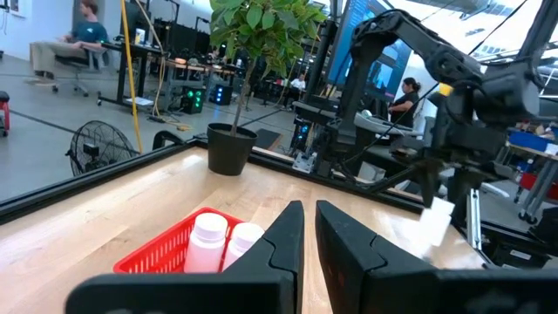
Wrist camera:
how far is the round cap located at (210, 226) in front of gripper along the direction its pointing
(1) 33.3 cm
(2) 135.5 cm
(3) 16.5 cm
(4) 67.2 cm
3

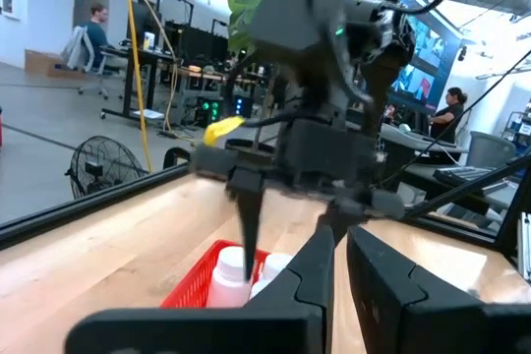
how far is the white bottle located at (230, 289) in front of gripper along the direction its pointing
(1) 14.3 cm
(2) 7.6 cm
1

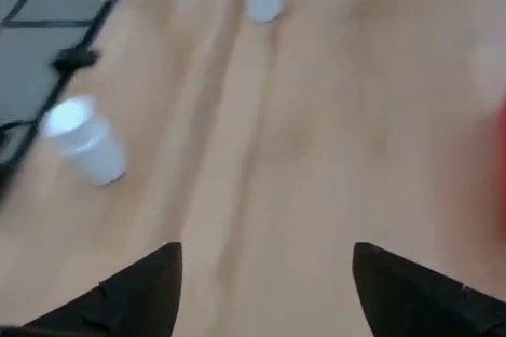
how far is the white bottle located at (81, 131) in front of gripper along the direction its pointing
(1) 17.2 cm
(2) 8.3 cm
1

